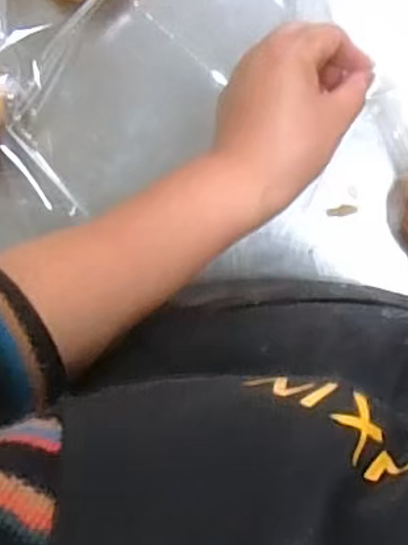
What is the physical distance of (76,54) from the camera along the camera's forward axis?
0.554 meters

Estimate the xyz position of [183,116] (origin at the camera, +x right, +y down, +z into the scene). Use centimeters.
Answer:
(-1.5, -11.2, 53.3)

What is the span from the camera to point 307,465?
197mm

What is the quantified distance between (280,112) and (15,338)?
6.77 inches

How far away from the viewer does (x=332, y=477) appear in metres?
0.197

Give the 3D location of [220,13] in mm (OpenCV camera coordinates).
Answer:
(12, -187, 533)

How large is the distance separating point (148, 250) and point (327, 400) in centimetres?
15.4

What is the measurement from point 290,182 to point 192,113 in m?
0.173

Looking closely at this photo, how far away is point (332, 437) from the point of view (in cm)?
20.8

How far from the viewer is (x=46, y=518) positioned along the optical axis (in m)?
0.186

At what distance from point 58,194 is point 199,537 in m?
0.389

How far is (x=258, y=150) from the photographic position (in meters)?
0.378

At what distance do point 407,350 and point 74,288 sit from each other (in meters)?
0.146

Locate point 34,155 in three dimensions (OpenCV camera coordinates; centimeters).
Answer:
(-11.8, -8.2, 52.7)

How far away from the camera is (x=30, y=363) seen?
31.6 cm

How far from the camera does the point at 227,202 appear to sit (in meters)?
0.370

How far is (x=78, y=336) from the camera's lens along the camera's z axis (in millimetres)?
336
